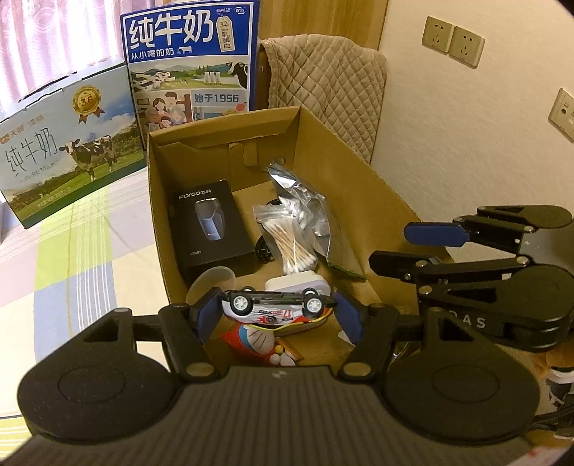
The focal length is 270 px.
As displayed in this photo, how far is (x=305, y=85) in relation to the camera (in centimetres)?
55.6

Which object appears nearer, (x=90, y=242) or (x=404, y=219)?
(x=404, y=219)

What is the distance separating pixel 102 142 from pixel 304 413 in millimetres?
468

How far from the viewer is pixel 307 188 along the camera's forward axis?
33.3 cm

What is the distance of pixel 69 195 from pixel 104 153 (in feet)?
0.33

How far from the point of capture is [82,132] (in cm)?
31.9

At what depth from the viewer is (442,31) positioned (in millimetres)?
440

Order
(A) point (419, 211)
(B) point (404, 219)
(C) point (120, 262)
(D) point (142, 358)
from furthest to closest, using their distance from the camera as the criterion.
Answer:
(A) point (419, 211) > (C) point (120, 262) > (B) point (404, 219) > (D) point (142, 358)

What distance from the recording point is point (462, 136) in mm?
546

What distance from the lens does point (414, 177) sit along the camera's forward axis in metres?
0.74

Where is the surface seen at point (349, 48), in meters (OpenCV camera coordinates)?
(0.177, -0.468, 0.552)

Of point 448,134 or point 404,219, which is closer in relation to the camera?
point 404,219

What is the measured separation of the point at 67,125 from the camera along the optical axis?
0.29 meters

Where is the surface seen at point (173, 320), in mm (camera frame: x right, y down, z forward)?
(-37, 30, 86)

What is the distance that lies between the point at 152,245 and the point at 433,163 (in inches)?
28.35

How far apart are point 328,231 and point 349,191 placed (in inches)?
2.24

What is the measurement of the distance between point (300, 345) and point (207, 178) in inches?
10.15

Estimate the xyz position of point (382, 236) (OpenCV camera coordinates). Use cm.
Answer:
(11.0, 0.4, 27.7)

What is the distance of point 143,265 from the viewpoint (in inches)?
12.71

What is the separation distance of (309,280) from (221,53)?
35.9cm

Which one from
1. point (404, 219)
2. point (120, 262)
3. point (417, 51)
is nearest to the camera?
point (404, 219)

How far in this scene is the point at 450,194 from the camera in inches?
25.50

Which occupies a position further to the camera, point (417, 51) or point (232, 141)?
point (417, 51)
